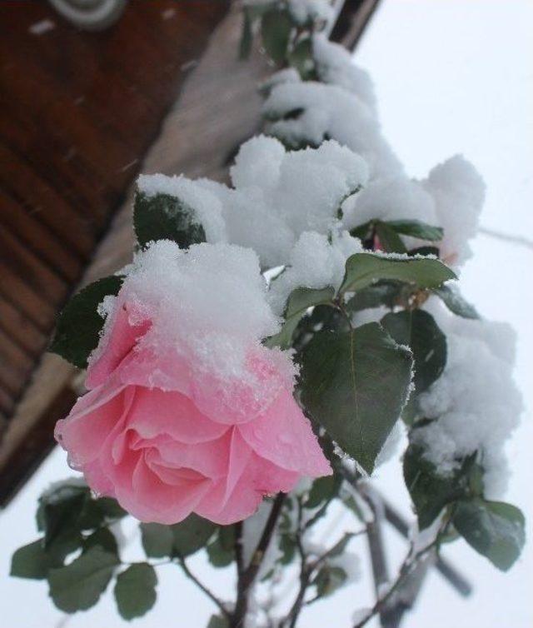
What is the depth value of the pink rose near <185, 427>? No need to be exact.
30 centimeters

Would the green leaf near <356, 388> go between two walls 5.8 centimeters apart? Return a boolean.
true

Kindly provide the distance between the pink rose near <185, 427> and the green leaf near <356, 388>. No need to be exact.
7 centimeters

